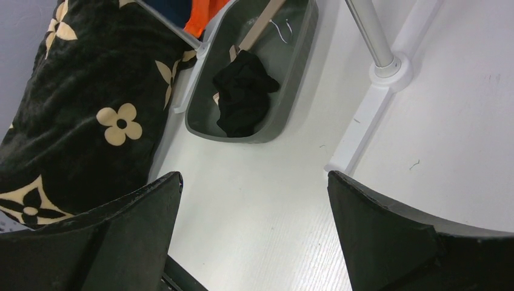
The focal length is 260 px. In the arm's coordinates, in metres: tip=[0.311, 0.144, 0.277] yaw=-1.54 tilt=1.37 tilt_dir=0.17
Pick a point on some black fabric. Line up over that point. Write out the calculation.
Black fabric: pixel (243, 82)
Going straight down, the gripper lands at: (370, 229)
Error right in the picture ~ -0.187 m
Error up in the picture ~ 0.303 m
Picture right, in the arm's axes = (cos(yaw), sin(yaw)) = (cos(-1.54), sin(-1.54)) = (0.031, -1.000)
Picture up, in the arm's axes = (-sin(yaw), cos(yaw)) = (1.000, 0.031)
Move = error right * picture right + error up * picture up = -0.187 * (0.031, -1.000) + 0.303 * (1.000, 0.031) = (0.297, 0.196) m
Goal = tip + move = (0.311, 0.144) + (0.297, 0.196) = (0.608, 0.340) m
Distance to move = sqrt(0.297**2 + 0.196**2) = 0.356 m
Lined up already (within 0.02 m)? 0.356 >= 0.02, so no
